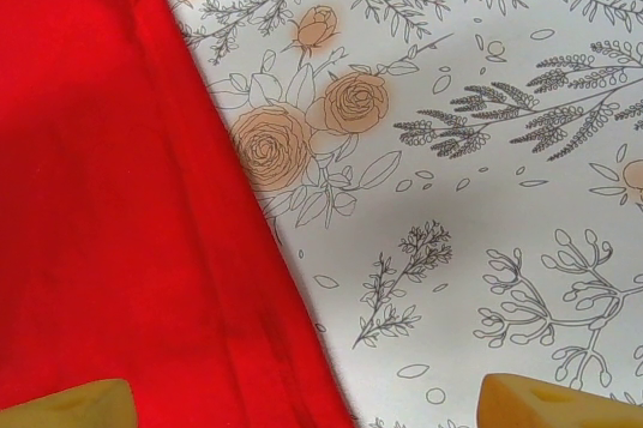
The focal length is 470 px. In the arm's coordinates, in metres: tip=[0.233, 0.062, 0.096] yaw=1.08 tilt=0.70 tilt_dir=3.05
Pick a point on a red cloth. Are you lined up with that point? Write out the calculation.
Red cloth: at (94, 243)
Spot straight below the gripper: (375, 358)
Error right in the image: about -0.125 m
Error up in the image: about 0.050 m
Image right, in the arm's axes = (cos(yaw), sin(yaw)) = (cos(1.08), sin(1.08)) = (0.471, 0.882)
Image up, in the arm's axes = (-sin(yaw), cos(yaw)) = (-0.882, 0.471)
Move = error right * image right + error up * image up = -0.125 * (0.471, 0.882) + 0.050 * (-0.882, 0.471) = (-0.103, -0.087) m
New position = tip + move = (0.233, 0.062) + (-0.103, -0.087) = (0.130, -0.025) m
Length of the move = sqrt((-0.103)^2 + (-0.087)^2) = 0.135 m
Lined up (within 0.02 m)? 0.135 >= 0.02, so no
